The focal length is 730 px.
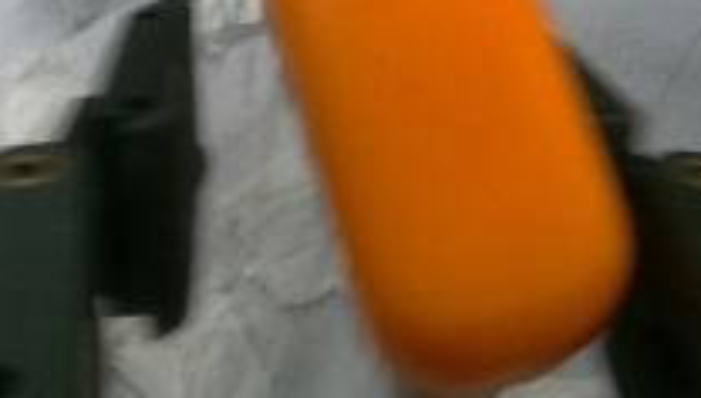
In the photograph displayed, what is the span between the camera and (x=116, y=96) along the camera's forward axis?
8.6cm

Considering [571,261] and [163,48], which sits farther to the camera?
[163,48]

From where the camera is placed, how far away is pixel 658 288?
80 mm

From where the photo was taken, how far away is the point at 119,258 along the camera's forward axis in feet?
0.284

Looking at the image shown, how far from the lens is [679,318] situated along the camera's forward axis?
76 mm

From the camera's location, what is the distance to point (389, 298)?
2.75 inches

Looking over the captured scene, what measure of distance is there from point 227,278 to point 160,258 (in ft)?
0.292

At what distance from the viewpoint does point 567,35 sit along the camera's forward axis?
0.828 feet

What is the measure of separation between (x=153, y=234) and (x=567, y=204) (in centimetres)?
4.6

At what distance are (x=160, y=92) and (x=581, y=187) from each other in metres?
0.049

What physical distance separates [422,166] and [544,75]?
0.017 meters

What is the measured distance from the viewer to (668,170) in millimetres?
88

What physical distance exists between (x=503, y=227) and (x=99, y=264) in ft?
0.137

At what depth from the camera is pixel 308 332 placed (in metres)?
0.176

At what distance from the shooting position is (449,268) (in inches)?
2.73

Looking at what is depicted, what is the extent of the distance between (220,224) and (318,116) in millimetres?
115

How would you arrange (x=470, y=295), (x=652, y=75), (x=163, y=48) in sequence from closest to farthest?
(x=470, y=295), (x=163, y=48), (x=652, y=75)

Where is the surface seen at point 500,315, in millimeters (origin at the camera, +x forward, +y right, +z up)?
(70, 13, -10)

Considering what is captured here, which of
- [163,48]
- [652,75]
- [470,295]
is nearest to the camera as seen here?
[470,295]

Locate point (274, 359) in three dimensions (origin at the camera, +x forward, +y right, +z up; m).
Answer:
(0.171, -0.018, -0.036)

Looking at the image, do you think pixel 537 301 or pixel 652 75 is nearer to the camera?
pixel 537 301

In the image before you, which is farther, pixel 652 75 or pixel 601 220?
pixel 652 75

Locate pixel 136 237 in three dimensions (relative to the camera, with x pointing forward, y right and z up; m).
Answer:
(0.086, -0.026, -0.005)
